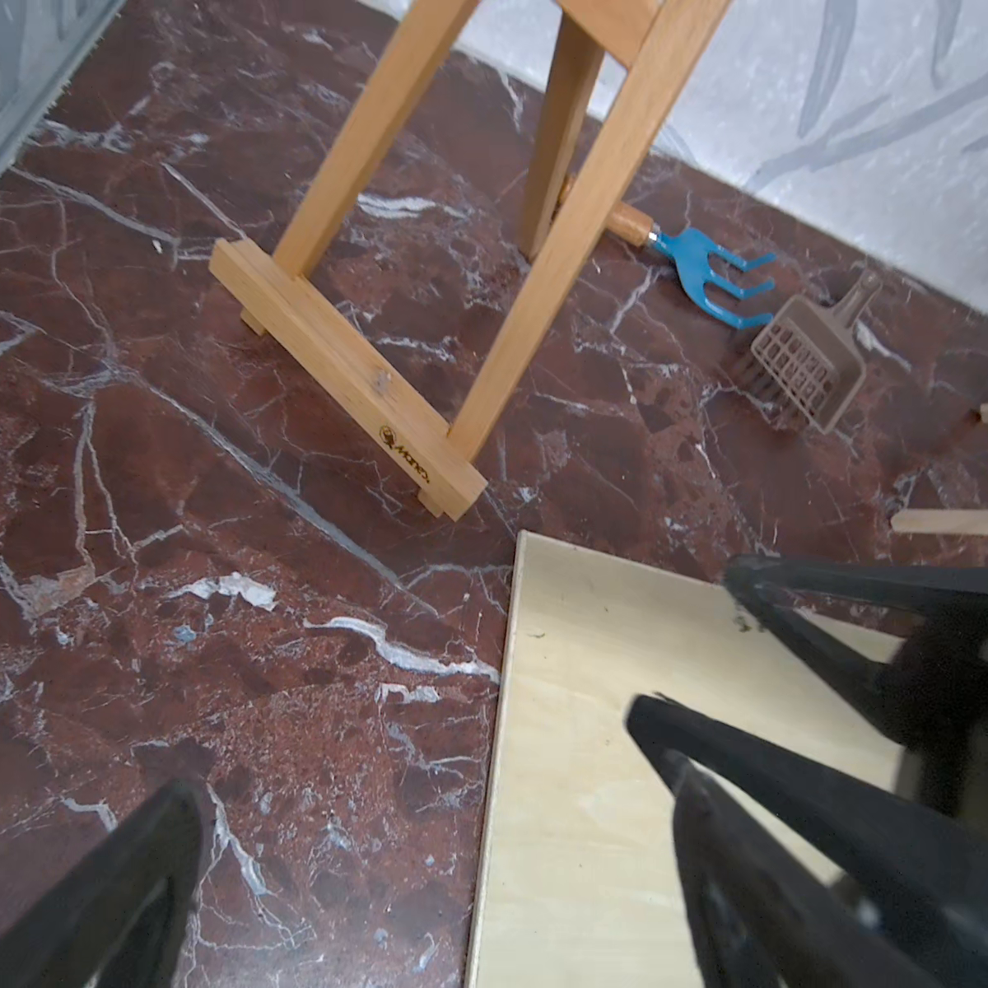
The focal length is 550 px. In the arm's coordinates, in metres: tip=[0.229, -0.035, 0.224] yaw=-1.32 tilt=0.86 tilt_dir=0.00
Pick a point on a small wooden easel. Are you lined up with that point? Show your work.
Small wooden easel: at (648, 35)
Where the gripper would land if lowered straight down: (321, 741)
Gap right in the image ≈ 0.084 m
Gap up in the image ≈ 0.231 m
Image right, in the arm's axes = (cos(yaw), sin(yaw)) = (cos(-1.32), sin(-1.32)) = (0.248, -0.969)
Image up, in the arm's axes = (-sin(yaw), cos(yaw)) = (0.969, 0.248)
Move = gap right × image right + gap up × image up = 0.084 × (0.248, -0.969) + 0.231 × (0.969, 0.248) = (0.245, -0.024) m
Goal = tip + move = (0.229, -0.035) + (0.245, -0.024) = (0.474, -0.059) m
Length of the move = √(0.245² + (-0.024)²) = 0.246 m
Lined up (within 0.02 m)? 0.246 ≥ 0.02, so no
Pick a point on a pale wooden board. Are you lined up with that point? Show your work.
Pale wooden board: at (621, 629)
Where the gripper would land if lowered straight down: (321, 741)
Gap right in the image ≈ 0.183 m
Gap up in the image ≈ 0.059 m
Image right, in the arm's axes = (cos(yaw), sin(yaw)) = (cos(-1.32), sin(-1.32)) = (0.248, -0.969)
Image up, in the arm's axes = (-sin(yaw), cos(yaw)) = (0.969, 0.248)
Move = gap right × image right + gap up × image up = 0.183 × (0.248, -0.969) + 0.059 × (0.969, 0.248) = (0.103, -0.163) m
Goal = tip + move = (0.229, -0.035) + (0.103, -0.163) = (0.332, -0.198) m
Length of the move = √(0.103² + (-0.163)²) = 0.193 m
Lined up (within 0.02 m)? 0.193 ≥ 0.02, so no
